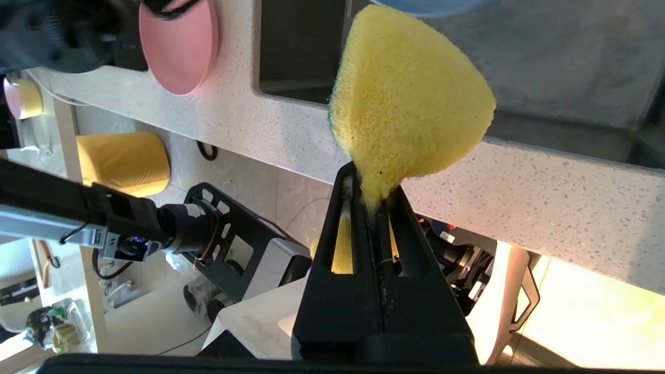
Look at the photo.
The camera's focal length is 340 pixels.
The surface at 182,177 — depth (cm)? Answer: 223.2cm
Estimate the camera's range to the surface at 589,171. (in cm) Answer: 29.2cm
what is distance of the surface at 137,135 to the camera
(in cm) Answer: 219.9cm
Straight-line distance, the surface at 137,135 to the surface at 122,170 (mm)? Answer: 293mm
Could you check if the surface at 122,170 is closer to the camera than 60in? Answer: Nope
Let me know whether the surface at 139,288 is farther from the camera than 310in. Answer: Nope
